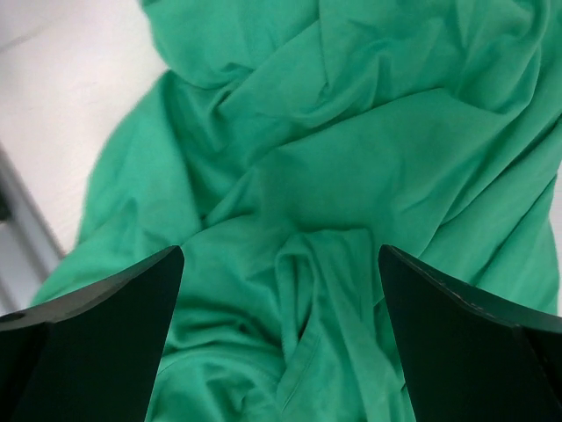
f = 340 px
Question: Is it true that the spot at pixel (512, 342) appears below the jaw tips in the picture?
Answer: yes

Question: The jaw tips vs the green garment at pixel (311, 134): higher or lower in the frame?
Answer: lower

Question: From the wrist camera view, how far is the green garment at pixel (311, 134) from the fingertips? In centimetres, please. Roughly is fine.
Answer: 8 cm

